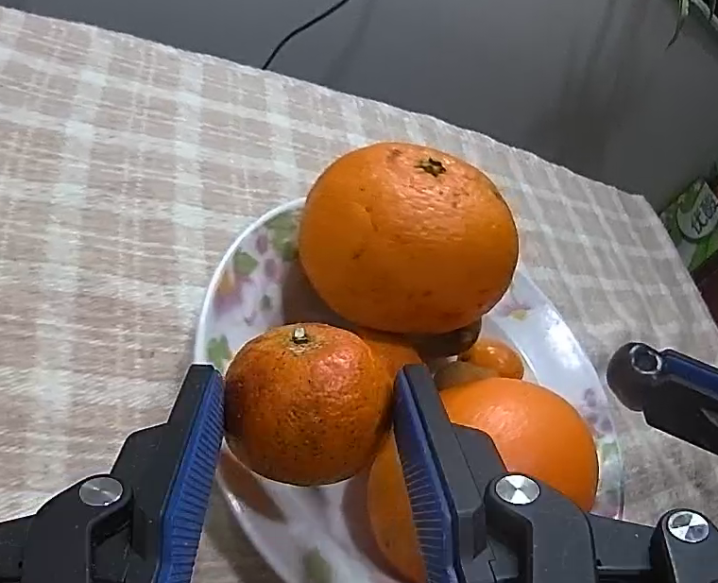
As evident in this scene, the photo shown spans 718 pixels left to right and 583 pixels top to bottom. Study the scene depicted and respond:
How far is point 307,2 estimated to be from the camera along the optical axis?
0.437 metres

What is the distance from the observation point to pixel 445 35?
50.0 centimetres

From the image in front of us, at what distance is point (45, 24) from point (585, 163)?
2.202 feet

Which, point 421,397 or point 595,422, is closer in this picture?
point 421,397

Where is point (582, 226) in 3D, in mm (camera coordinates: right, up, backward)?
(170, 46, -416)

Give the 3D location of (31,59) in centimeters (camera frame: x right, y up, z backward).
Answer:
(-14.9, 10.4, -22.0)

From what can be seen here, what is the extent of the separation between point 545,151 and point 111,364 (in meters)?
0.627

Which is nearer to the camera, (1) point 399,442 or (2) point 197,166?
(1) point 399,442

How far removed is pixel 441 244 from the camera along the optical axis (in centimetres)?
16.5

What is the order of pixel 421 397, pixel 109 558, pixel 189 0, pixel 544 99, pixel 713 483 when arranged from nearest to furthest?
pixel 109 558
pixel 421 397
pixel 713 483
pixel 189 0
pixel 544 99

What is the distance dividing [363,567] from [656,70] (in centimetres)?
66.3

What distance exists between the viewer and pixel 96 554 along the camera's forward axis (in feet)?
0.233

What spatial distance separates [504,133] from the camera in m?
0.636

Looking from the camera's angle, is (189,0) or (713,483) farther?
(189,0)

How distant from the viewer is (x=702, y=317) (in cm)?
44.8

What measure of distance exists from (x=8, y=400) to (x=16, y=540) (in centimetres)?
9.0

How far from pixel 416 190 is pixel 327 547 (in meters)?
0.106

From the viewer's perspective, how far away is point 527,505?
8.0 cm

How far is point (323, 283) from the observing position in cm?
17.9

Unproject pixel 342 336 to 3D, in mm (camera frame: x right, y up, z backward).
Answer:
(-4, -10, -129)

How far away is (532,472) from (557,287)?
217mm

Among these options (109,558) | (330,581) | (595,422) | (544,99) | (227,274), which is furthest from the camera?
(544,99)

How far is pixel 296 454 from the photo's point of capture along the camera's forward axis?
11.8 cm
